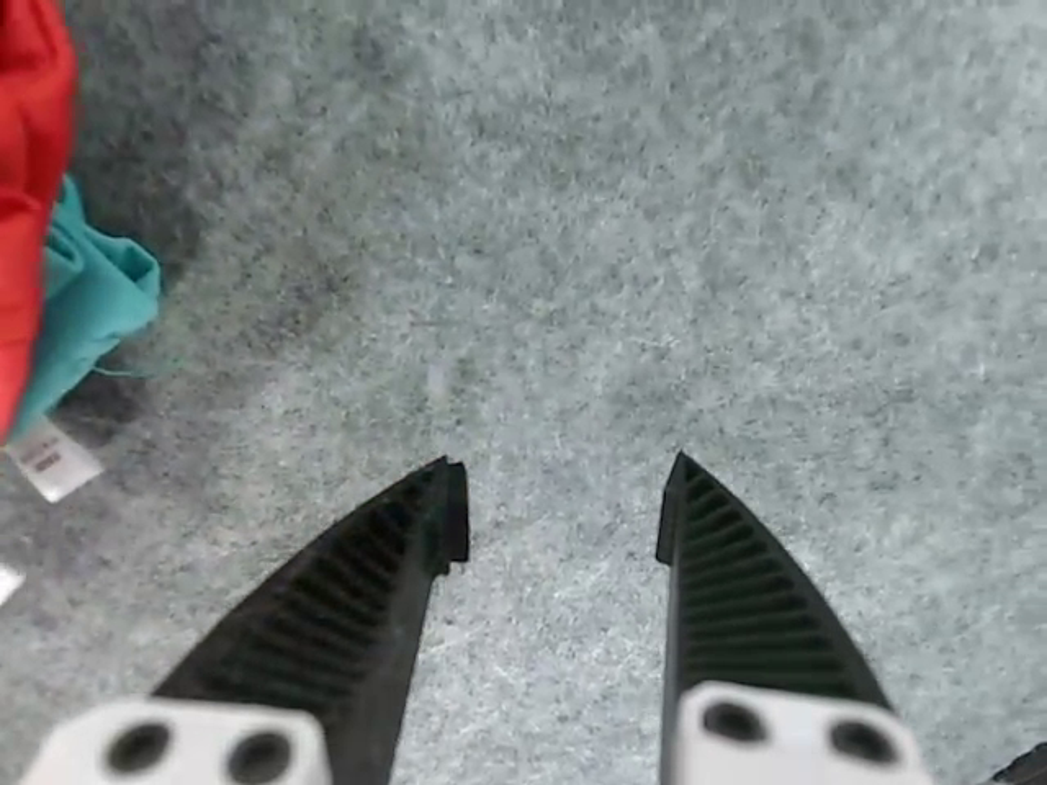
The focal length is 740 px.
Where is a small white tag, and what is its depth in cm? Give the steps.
Position in the image: (53, 462)
Edge pixels: (30, 479), (74, 440)
Span in the image = √((74 − 30)² + (479 − 440)²) = 59 px
Actual span ≈ 1.2 cm
Distance from the camera = focal length × actual span / span in the image = 740 × 1.2 / 59 = 15.1 cm
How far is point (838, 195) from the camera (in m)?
0.144
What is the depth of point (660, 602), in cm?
17.8
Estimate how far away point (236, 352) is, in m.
0.153
